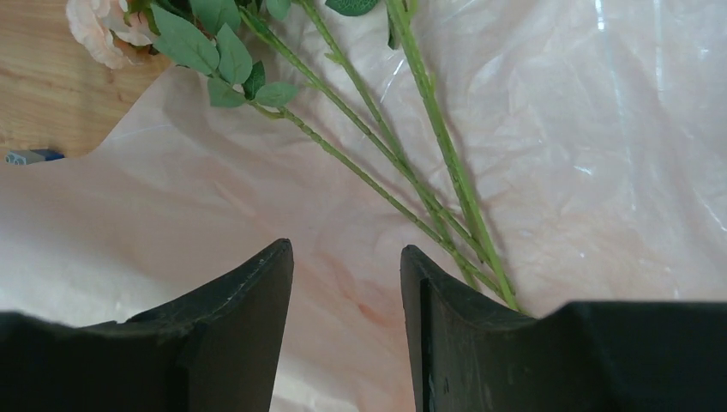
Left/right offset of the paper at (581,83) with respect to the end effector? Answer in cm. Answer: It's 14.5 centimetres to the right.
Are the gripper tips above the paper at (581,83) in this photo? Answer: No.
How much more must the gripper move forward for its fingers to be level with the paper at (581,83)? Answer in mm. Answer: Roughly 123 millimetres.
